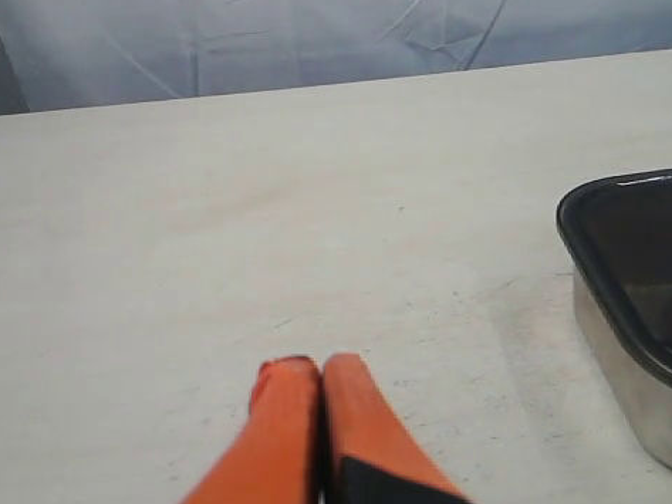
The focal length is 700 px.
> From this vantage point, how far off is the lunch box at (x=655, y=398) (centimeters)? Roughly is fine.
The depth of the lunch box at (x=655, y=398) is 30 cm.
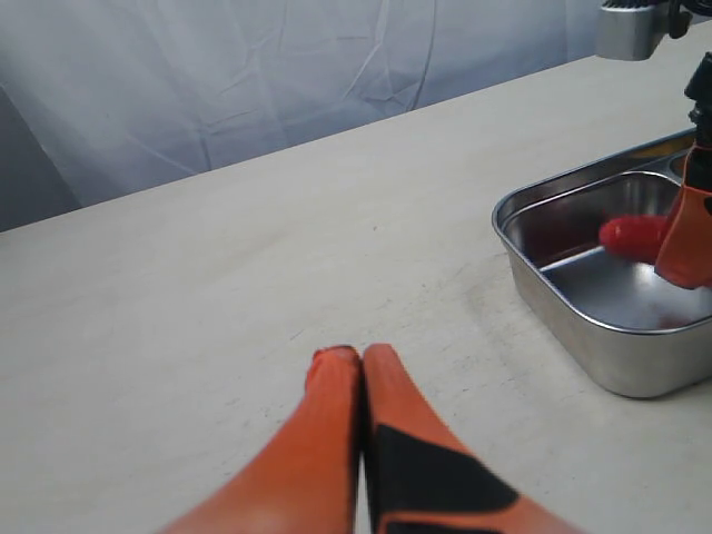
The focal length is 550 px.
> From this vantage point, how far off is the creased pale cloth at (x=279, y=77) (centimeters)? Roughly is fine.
The depth of the creased pale cloth at (x=279, y=77) is 71 cm.
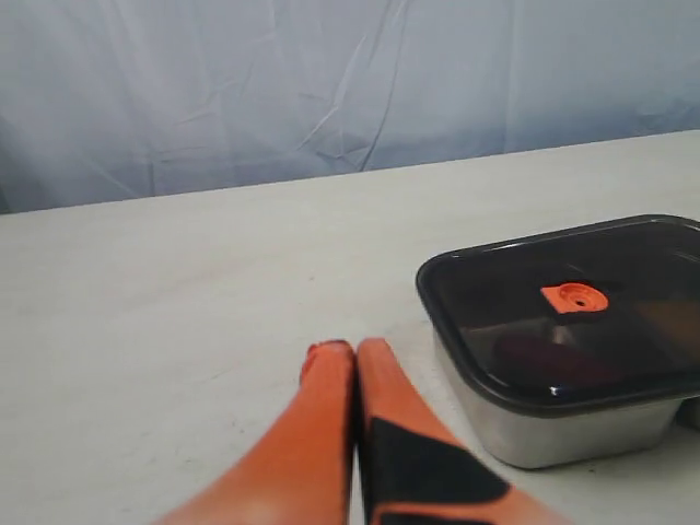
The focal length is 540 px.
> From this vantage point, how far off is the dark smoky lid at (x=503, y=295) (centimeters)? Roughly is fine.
The depth of the dark smoky lid at (x=503, y=295) is 38 cm.
